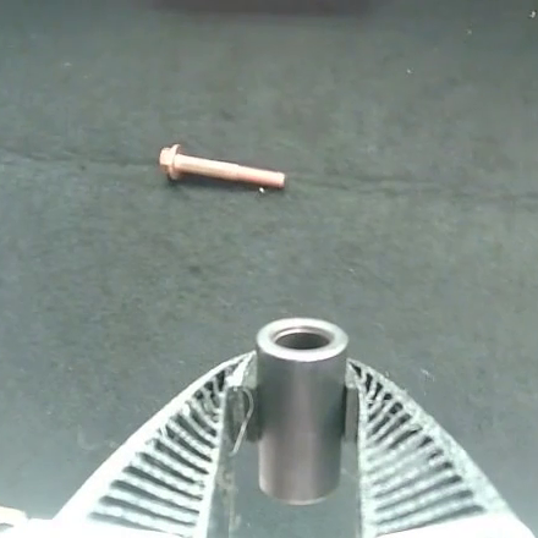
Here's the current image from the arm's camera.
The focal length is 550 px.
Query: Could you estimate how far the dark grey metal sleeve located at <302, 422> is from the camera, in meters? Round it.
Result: I'd say 0.12 m.
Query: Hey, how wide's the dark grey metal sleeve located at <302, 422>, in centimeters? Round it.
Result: Roughly 2 cm.
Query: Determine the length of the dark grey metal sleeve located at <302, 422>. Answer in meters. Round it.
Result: It measures roughly 0.04 m.
